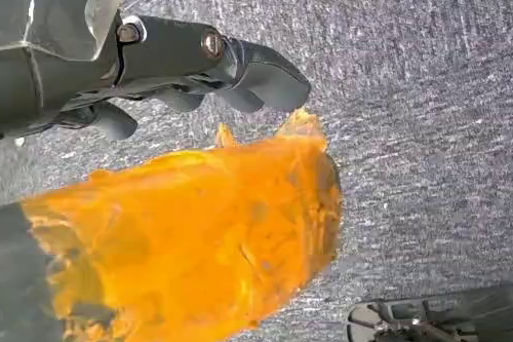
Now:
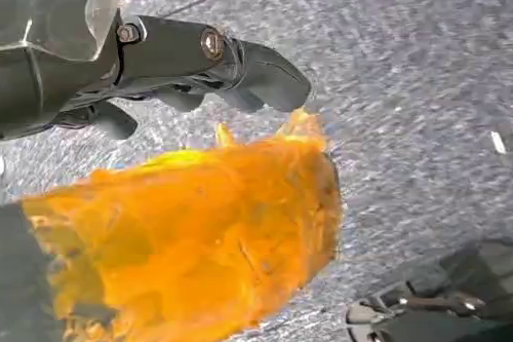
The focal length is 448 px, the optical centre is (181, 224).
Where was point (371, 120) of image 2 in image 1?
[445, 125]
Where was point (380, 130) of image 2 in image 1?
[450, 139]
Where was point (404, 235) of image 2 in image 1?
[436, 254]
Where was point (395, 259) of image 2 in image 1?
[418, 274]
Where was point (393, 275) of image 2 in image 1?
[410, 290]
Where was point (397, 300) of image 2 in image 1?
[406, 316]
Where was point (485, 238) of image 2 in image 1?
out of view
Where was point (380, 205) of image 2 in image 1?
[422, 216]
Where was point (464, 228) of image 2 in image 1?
[502, 266]
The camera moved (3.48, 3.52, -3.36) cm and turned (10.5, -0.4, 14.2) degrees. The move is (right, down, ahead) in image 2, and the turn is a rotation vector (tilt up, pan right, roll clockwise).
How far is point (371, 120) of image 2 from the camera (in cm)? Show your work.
Same point in image 1: (445, 125)
Lens distortion: small
Without the rotation = (445, 125) rotated by (-10.5, 0.4, -14.2) degrees = (418, 148)
Disparity in x = 418 - 371 = 47 px
Pixels from centre = 418 - 181 = 237 px
Depth = (focal length × move right - pixels from centre × move ahead) / disparity = (448 × 3.48 - 237 × (-3.36)) / 47 = (1559.04 - (-796.32)) / 47 = 2355.36 / 47 = 50.1 cm
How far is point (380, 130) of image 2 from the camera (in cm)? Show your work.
Same point in image 1: (450, 139)
Lens distortion: small
Without the rotation = (450, 139) rotated by (-10.5, 0.4, -14.2) degrees = (428, 159)
Disparity in x = 428 - 380 = 48 px
Pixels from centre = 428 - 181 = 247 px
Depth = (focal length × move right - pixels from centre × move ahead) / disparity = (448 × 3.48 - 247 × (-3.36)) / 48 = (1559.04 - (-829.92)) / 48 = 2388.96 / 48 = 49.8 cm
